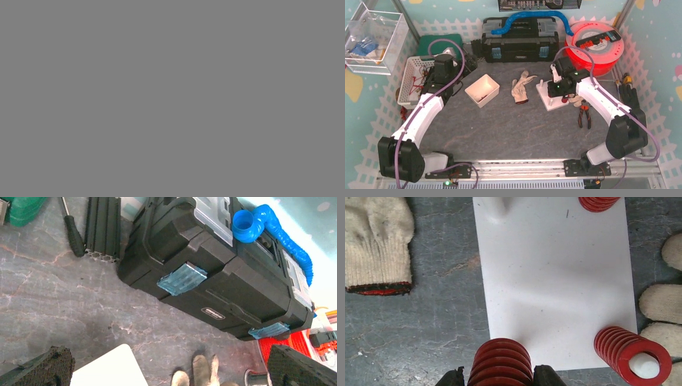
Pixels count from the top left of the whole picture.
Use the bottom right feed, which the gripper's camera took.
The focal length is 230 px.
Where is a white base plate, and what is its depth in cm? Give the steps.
Location: (558, 271)
Opposite edges: (482, 275), (629, 260)
Span in pixels = sqrt((629 - 482)^2 + (275 - 260)^2) = 148 px
Real span ≈ 11.9 cm
Depth = focal length * real span / span in pixels = 230 * 11.9 / 148 = 18.5 cm
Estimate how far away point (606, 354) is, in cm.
16.0
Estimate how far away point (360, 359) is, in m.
0.237
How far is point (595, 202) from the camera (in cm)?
15.9
